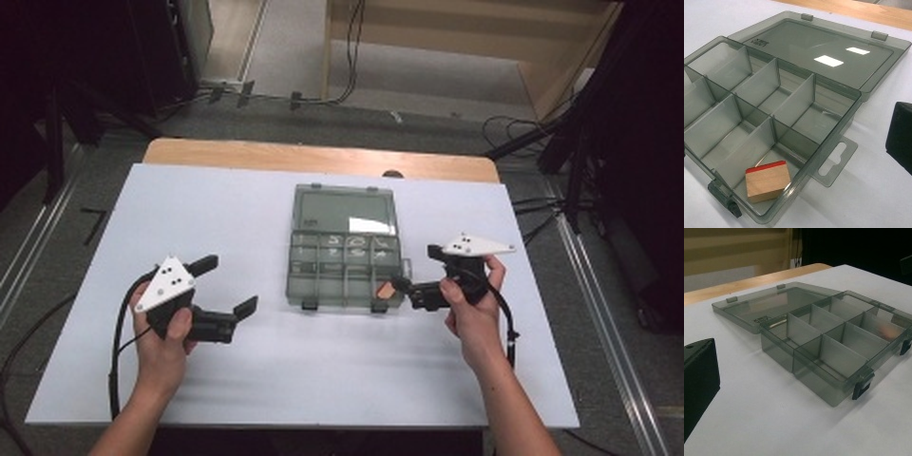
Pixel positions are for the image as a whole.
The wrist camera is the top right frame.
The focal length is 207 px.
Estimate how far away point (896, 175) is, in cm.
16.9
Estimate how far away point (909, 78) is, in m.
0.23
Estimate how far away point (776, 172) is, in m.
0.17
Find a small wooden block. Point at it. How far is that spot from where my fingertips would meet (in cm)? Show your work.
Where the fingertips would meet: at (786, 125), depth ≈ 11.2 cm
Small wooden block: at (768, 181), depth ≈ 16.4 cm
Ahead = object depth - fingertip depth = 16.4 - 11.2 = 5.2 cm
Right of the fingertips ≈ -1.0 cm
Down from the fingertips ≈ 4.8 cm
Straight-line distance = sqrt(ahead^2 + right^2 + down^2) = sqrt(5.2^2 + (-1.0)^2 + 4.8^2) = 7.1 cm
